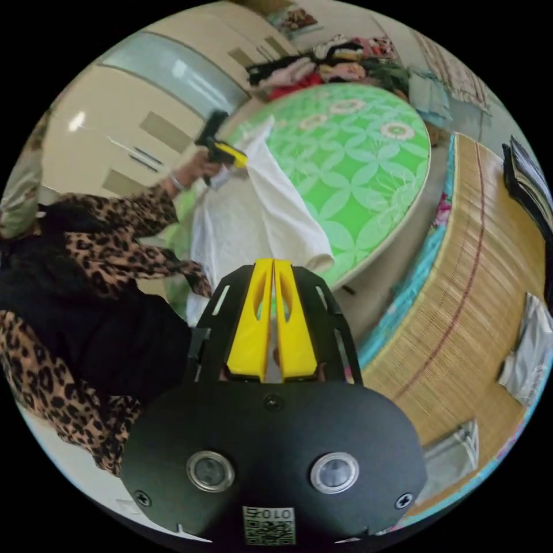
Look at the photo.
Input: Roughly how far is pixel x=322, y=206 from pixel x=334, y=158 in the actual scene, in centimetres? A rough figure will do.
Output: About 13 cm apart.
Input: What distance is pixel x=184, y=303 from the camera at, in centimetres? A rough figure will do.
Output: It's roughly 44 cm from the lens.
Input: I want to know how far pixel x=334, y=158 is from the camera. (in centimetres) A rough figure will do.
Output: Roughly 26 cm.
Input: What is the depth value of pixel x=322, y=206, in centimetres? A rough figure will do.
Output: Estimated at 25 cm.
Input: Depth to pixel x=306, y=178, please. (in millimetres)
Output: Depth: 289 mm.
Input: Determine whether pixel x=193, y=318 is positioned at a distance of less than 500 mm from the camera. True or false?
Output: True.
